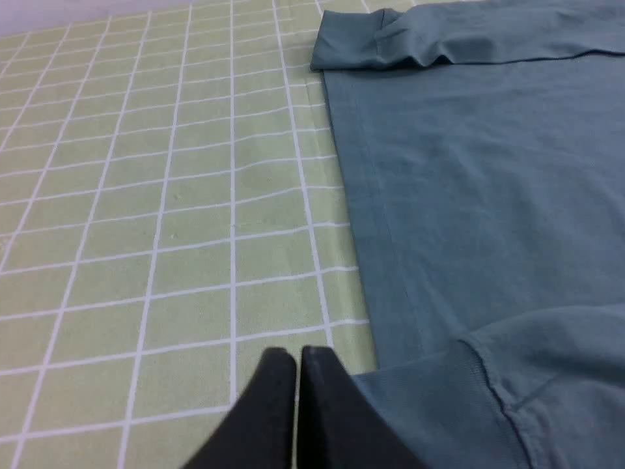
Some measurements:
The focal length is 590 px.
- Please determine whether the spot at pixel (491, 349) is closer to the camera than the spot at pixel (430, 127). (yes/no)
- Yes.
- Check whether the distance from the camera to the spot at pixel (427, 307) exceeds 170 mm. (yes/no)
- Yes.
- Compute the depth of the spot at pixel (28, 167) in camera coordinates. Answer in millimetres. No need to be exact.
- 444 mm.
